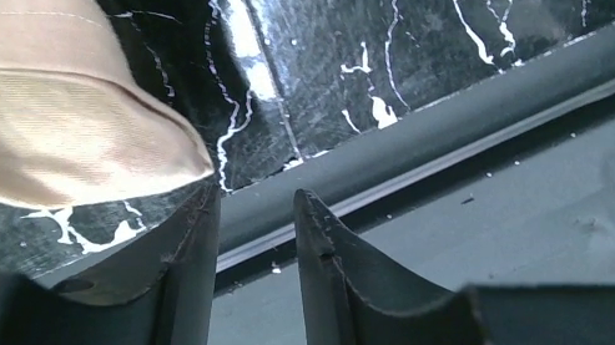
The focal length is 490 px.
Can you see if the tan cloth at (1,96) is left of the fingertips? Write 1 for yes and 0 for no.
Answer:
1
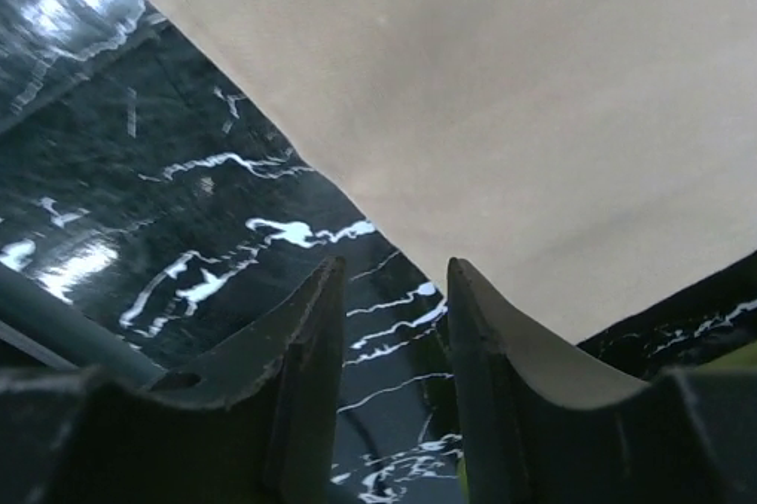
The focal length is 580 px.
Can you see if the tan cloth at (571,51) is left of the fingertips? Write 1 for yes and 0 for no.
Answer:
0
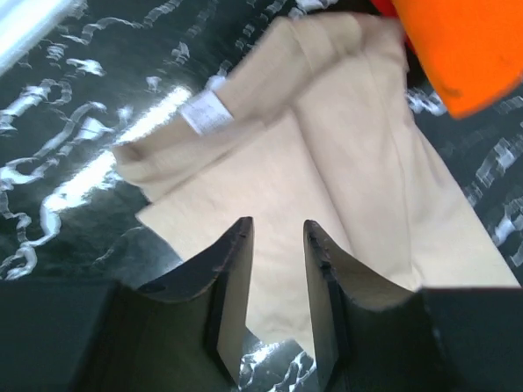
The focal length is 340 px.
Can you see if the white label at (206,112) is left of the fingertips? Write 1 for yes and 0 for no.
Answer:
1
